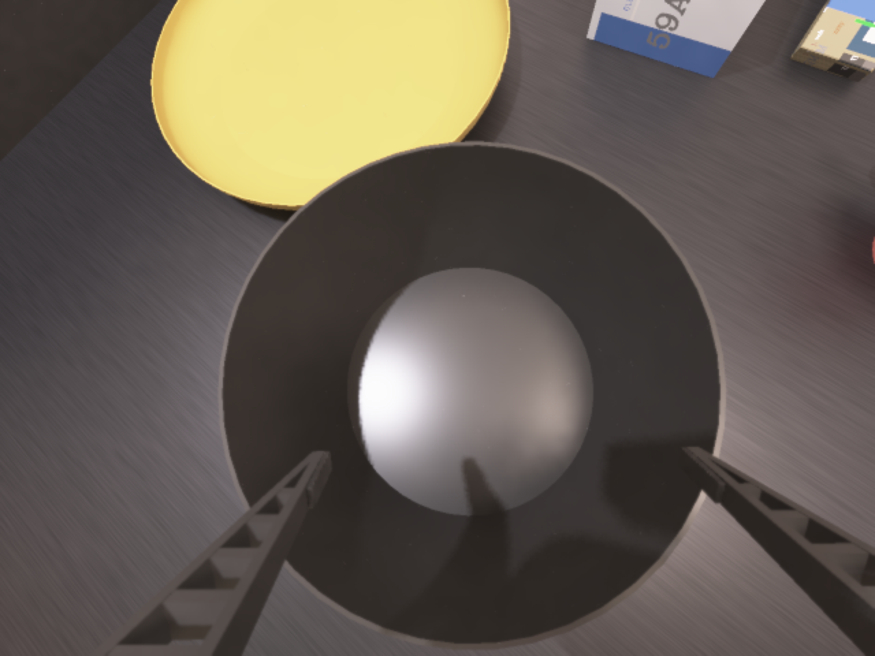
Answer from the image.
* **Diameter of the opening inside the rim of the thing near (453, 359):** 18 cm
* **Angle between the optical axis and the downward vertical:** 15°
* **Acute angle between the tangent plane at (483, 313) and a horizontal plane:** 0°
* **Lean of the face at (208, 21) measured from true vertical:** 60°
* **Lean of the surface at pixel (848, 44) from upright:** 73°
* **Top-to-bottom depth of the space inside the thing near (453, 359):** 10 cm
